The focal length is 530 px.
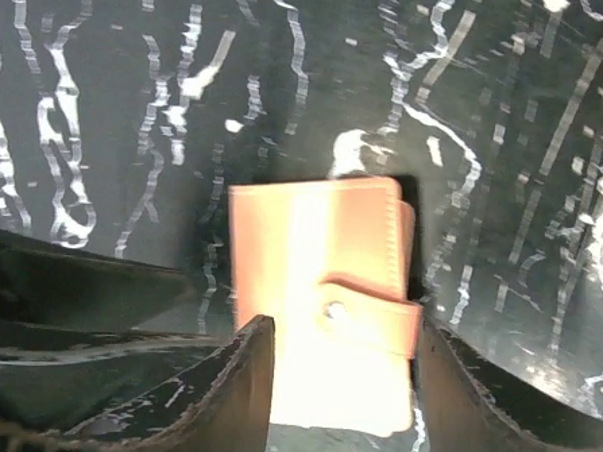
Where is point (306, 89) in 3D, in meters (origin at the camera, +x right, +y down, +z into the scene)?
(0.003, -0.056, 0.224)

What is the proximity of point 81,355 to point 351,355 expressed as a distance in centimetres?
10.0

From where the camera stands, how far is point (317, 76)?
0.221 m

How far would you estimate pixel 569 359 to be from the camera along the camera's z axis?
190 millimetres

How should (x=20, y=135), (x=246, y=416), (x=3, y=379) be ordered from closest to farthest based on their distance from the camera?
1. (x=246, y=416)
2. (x=3, y=379)
3. (x=20, y=135)

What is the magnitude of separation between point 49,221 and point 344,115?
180mm

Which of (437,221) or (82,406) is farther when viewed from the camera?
(437,221)

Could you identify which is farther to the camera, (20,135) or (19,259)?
(20,135)

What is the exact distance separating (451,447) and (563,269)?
11.5cm

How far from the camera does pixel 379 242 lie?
20.0cm

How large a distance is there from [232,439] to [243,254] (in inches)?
5.28

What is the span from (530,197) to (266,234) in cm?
10.4

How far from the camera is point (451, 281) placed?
0.680ft

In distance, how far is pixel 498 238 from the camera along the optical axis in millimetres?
197

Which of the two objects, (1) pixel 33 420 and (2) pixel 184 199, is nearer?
(1) pixel 33 420

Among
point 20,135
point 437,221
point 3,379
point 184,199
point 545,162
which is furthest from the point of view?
point 20,135

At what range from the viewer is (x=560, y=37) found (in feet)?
0.588

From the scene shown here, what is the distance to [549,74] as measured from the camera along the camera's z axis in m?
0.182

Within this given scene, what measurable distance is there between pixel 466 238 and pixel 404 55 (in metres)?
0.074

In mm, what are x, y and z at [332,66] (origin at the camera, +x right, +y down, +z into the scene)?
(13, -64, 218)

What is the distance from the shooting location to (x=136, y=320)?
0.786 ft

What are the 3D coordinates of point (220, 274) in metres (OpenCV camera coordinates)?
(-0.038, 0.024, 0.256)

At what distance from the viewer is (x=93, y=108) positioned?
27.5cm
